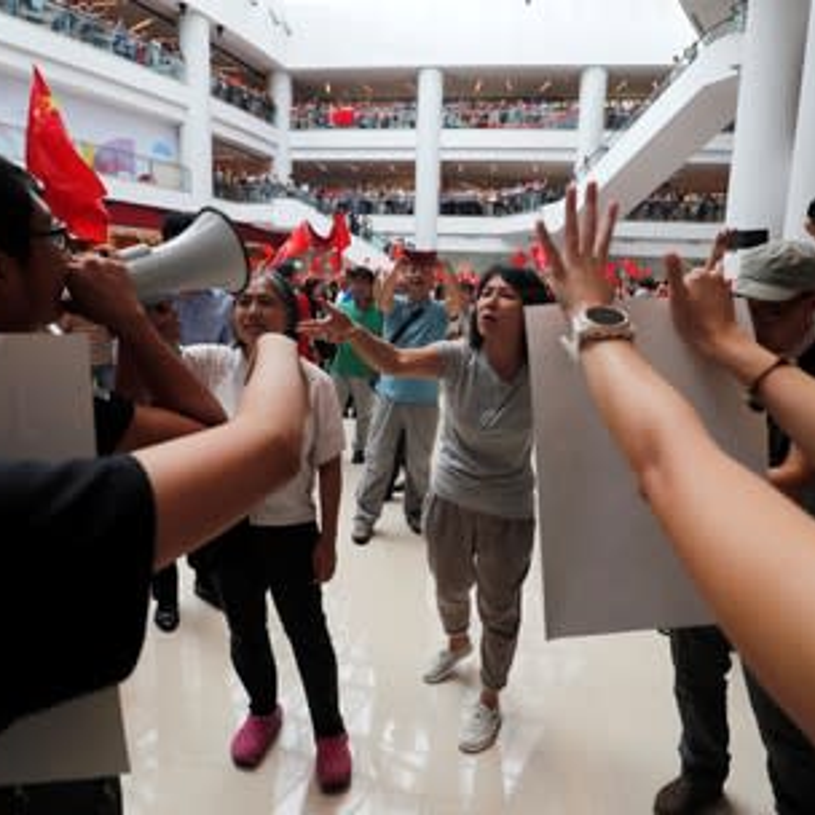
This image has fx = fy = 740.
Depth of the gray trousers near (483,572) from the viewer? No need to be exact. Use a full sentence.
The z-distance from the camera to the gray trousers near (483,572) is 8 ft.
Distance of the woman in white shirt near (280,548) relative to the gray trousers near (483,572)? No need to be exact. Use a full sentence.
The distance from the gray trousers near (483,572) to the woman in white shirt near (280,548) is 2 ft.
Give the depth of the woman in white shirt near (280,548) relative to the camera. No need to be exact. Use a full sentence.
Looking through the camera, the woman in white shirt near (280,548) is about 7 ft away.
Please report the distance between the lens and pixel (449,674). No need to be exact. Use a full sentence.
Pixel (449,674) appears at a camera distance of 9 ft.
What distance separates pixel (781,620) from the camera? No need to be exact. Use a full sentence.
The distance between the camera and pixel (781,620) comes out to 2 ft.
